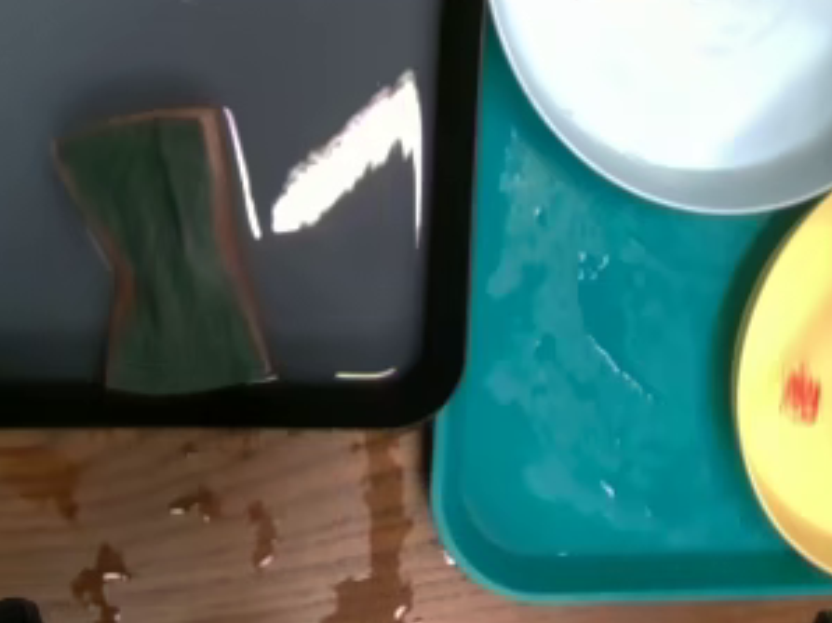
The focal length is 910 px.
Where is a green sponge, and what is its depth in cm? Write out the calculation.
Position in the image: (146, 169)
Endpoints: (139, 115), (185, 393)
Size in pixels = √((185 − 139)² + (393 − 115)²) = 282 px
True size ≈ 9.0 cm
Depth = focal length × true size / size in pixels = 910 × 9.0 / 282 = 29.0 cm
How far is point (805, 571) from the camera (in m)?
0.376
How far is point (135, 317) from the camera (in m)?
0.292
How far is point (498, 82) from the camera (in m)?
0.323
